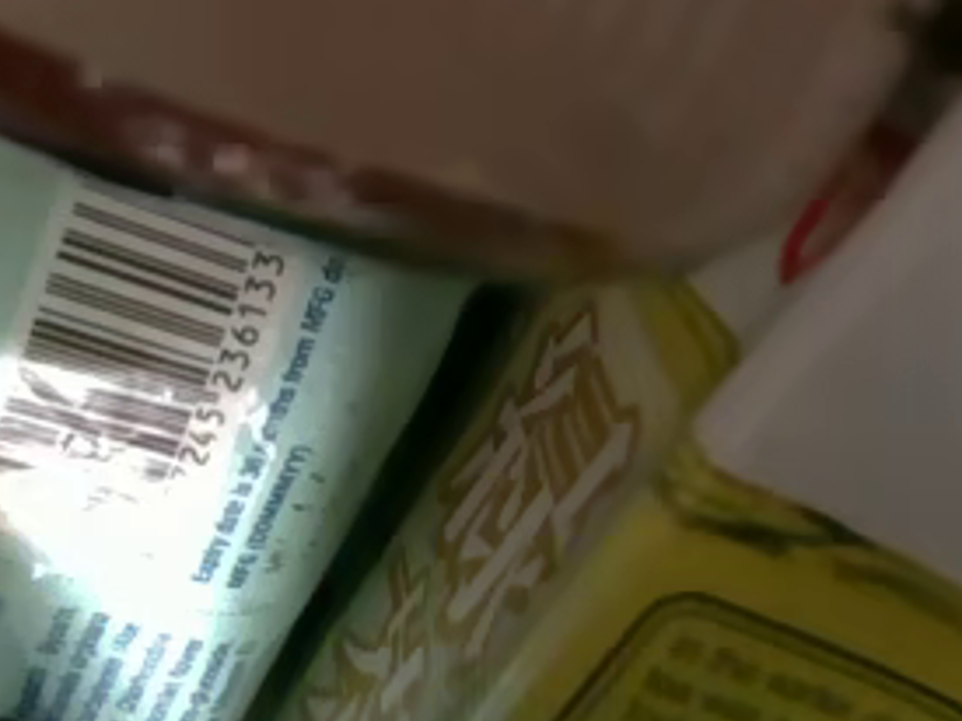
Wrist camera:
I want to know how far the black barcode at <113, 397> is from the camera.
Approximately 74 mm.

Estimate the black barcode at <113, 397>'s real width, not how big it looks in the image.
12 mm or so.

